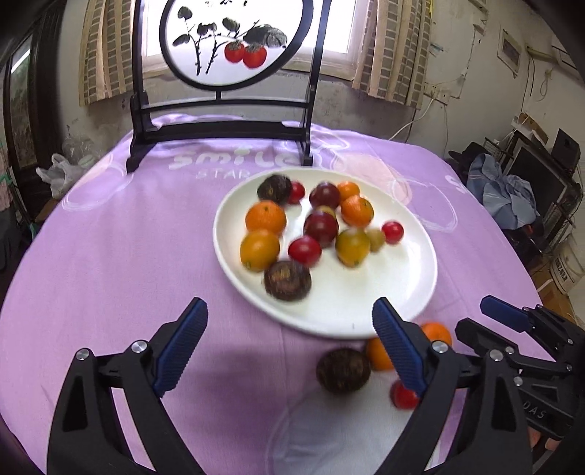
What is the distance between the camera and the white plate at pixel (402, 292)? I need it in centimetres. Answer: 21.7 cm
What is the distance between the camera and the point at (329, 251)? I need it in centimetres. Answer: 25.1 cm
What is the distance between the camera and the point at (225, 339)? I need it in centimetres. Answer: 17.5 cm
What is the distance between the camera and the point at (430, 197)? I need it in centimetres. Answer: 36.8 cm
